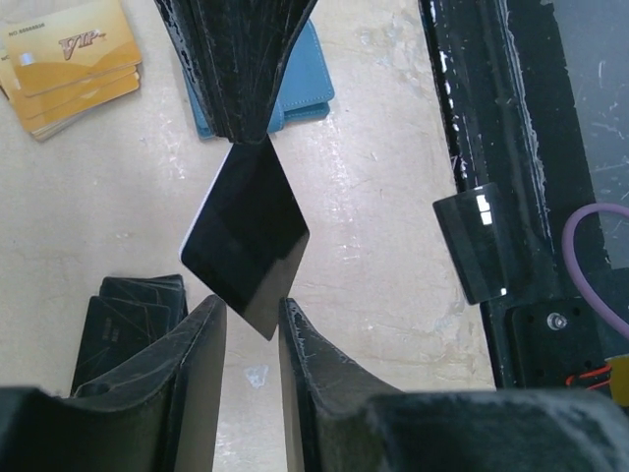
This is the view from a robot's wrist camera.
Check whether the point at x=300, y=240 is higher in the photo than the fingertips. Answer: Yes.
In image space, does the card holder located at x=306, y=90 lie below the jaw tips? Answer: No.
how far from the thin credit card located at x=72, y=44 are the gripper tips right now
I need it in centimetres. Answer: About 26.2 centimetres from the thin credit card located at x=72, y=44.
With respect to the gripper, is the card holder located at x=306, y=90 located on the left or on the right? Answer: I'd say right.
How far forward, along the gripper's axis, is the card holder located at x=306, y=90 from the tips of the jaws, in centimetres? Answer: 21.1 centimetres in the pointing direction.
